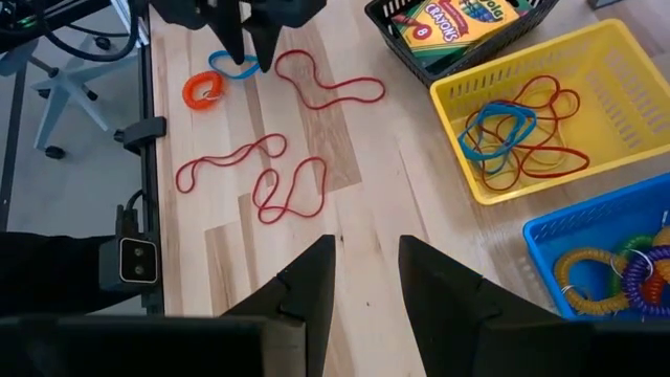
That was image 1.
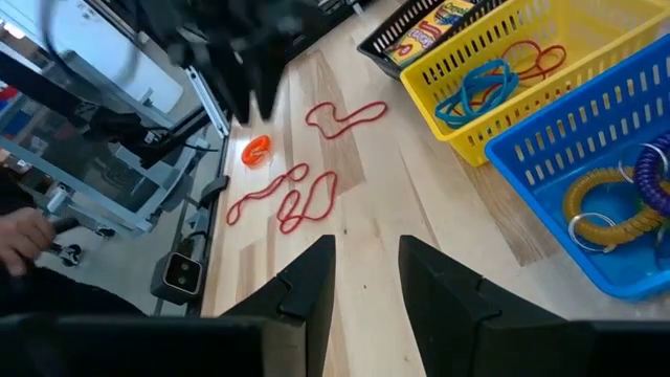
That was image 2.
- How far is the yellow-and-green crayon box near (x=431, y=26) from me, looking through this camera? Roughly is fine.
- 38 centimeters
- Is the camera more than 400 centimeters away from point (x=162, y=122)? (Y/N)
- N
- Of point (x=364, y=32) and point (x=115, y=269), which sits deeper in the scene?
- point (x=115, y=269)
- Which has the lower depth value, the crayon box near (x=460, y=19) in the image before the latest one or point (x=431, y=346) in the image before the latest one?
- point (x=431, y=346) in the image before the latest one
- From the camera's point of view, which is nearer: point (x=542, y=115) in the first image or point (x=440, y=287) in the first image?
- point (x=440, y=287) in the first image
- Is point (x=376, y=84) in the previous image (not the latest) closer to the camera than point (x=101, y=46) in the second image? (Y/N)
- Y
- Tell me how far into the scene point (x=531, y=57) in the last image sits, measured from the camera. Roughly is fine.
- 31 centimeters
